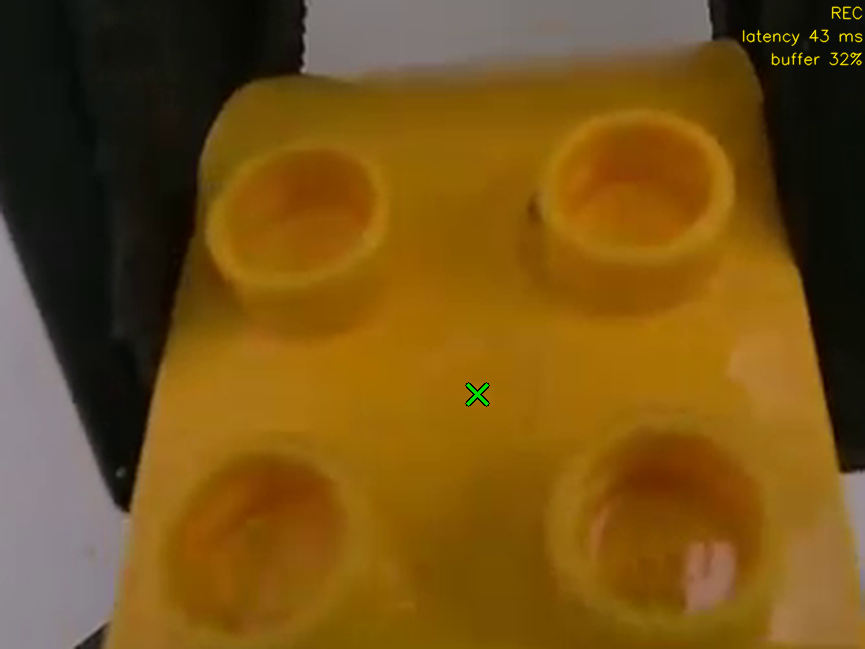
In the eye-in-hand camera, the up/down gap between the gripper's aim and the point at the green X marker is 0.041 meters up.
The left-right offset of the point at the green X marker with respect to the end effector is 0.004 meters left.
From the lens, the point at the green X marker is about 0.056 meters away.
